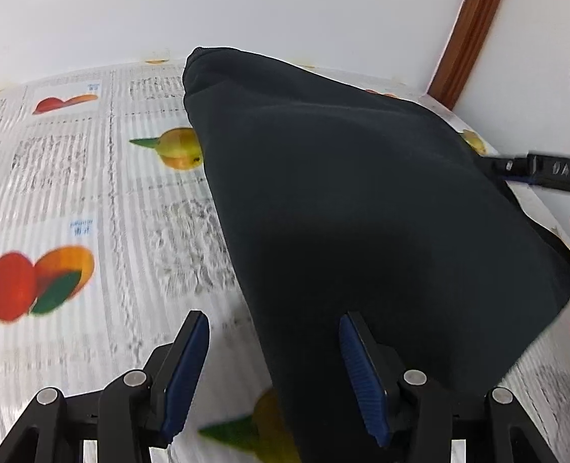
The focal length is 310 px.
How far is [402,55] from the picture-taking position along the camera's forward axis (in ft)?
1.800

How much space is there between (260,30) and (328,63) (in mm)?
148

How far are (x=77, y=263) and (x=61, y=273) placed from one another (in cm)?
1.3

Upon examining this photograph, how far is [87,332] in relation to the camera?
0.447ft

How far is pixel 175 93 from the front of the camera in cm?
32.2

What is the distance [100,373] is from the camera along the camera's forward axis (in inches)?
4.90

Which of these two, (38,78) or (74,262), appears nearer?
(74,262)

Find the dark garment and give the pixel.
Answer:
[369,212]

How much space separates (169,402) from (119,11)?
451mm

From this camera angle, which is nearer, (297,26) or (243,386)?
(243,386)

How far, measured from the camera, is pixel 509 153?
541 mm

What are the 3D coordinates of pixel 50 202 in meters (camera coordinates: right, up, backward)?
(-0.175, 0.023, -0.183)

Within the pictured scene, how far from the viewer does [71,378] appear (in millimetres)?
117

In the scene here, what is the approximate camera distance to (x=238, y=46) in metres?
0.416

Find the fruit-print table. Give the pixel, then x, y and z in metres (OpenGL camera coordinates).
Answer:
(51,201), at (-0.174, 0.023, -0.183)

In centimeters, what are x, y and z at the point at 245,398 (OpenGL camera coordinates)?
(-1.9, -8.3, -13.8)

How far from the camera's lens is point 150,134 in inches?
10.29

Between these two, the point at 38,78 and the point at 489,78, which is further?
the point at 489,78

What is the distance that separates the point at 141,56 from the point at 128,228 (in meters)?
0.318
